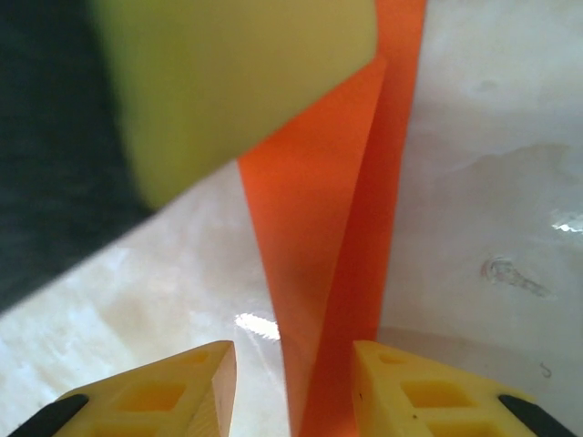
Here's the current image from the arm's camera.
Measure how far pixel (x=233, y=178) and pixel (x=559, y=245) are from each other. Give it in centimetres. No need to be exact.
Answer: I get 9 cm.
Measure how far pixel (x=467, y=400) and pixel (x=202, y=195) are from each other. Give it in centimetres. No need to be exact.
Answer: I get 9 cm.
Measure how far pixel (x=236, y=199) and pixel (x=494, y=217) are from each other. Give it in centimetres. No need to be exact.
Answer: I get 7 cm.
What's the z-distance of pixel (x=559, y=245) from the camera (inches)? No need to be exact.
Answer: That's 3 in.
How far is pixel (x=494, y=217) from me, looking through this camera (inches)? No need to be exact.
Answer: 3 in, roughly.
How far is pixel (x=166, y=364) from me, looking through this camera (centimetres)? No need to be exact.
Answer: It's roughly 8 cm from the lens.
